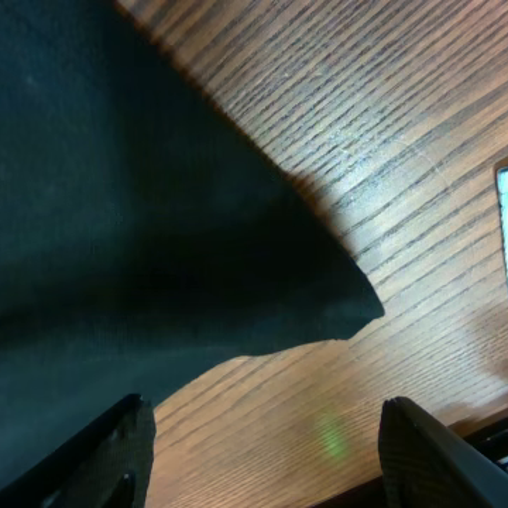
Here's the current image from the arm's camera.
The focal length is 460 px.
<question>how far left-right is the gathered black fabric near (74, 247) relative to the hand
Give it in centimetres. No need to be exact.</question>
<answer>6 left</answer>
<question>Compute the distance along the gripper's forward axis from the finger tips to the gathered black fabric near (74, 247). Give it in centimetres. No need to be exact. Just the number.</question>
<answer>7</answer>
